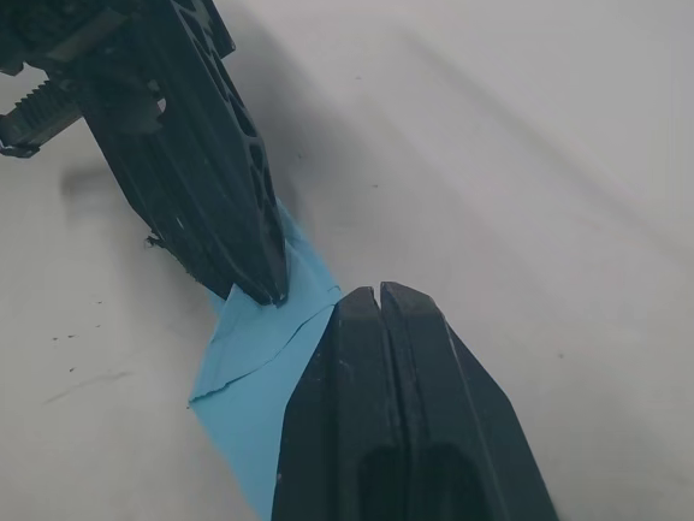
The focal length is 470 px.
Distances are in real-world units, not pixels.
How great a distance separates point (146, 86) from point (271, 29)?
0.099 metres

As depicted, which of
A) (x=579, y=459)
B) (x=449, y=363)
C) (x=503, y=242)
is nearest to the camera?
(x=449, y=363)

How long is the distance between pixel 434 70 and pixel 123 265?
0.128 metres

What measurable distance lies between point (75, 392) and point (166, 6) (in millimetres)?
94

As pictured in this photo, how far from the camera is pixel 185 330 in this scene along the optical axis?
121 millimetres

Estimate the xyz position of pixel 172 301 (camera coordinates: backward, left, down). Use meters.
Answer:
(-0.126, 0.047, 0.011)

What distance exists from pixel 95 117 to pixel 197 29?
1.26 inches

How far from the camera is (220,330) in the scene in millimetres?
110

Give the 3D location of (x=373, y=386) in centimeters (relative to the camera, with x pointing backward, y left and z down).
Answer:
(-6.4, -0.4, 1.7)

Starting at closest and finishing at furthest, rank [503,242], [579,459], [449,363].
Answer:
[449,363]
[579,459]
[503,242]

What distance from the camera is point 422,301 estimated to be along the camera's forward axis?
0.083 m

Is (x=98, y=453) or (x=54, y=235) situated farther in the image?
(x=54, y=235)

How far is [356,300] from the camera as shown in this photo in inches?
3.42

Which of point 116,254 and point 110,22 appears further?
point 116,254

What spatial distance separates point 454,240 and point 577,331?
1.54 inches

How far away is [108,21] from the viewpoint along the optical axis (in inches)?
3.94

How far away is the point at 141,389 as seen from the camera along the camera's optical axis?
0.373ft

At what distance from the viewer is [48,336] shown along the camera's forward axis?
0.408 ft

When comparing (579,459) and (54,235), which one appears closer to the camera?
(579,459)

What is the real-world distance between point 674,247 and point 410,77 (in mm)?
102

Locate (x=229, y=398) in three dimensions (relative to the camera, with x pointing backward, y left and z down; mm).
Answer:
(-106, 26, 31)

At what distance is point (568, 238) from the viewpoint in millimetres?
131

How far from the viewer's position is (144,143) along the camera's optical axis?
11.1 centimetres
